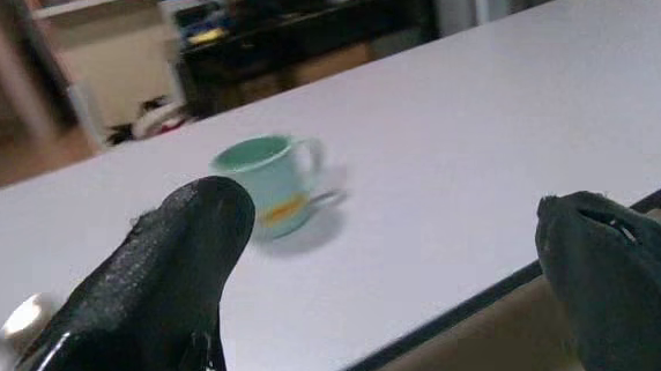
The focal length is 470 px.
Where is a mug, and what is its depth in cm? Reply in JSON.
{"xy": [267, 184], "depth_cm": 39.2}
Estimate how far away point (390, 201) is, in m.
0.434
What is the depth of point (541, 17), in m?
0.997
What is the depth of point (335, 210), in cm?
43.9
